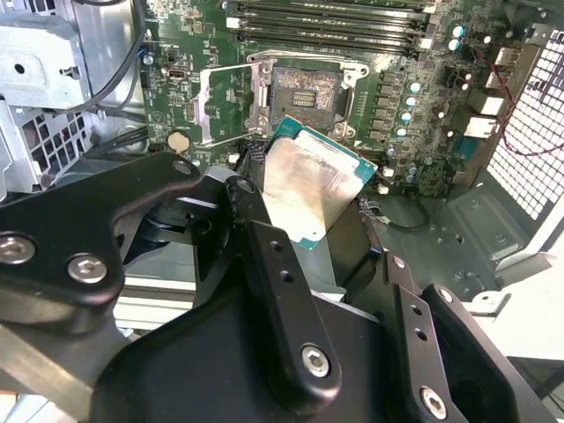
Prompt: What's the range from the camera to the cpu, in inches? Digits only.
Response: 5.7

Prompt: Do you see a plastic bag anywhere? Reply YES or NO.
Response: NO

